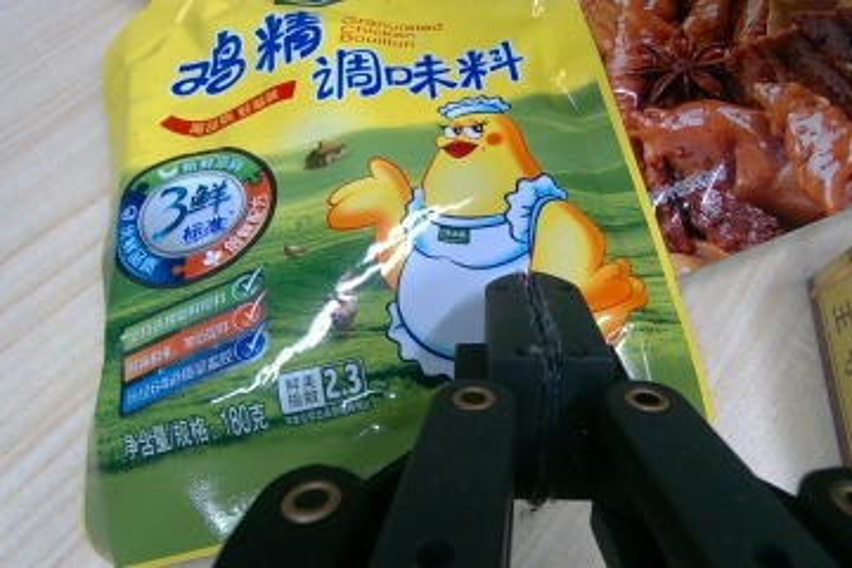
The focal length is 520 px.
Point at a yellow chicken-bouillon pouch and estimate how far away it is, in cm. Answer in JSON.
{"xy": [372, 159], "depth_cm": 13.0}
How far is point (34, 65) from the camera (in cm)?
17.9
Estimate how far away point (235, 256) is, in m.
0.121
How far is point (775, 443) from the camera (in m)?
0.121
